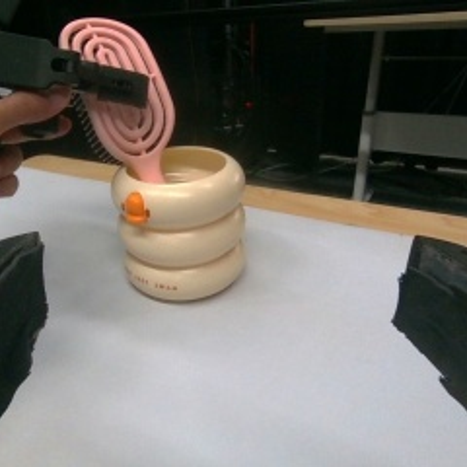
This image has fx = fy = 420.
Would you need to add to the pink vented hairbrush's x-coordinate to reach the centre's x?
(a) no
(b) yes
(b)

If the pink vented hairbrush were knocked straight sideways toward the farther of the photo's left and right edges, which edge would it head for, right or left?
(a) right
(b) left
(a)

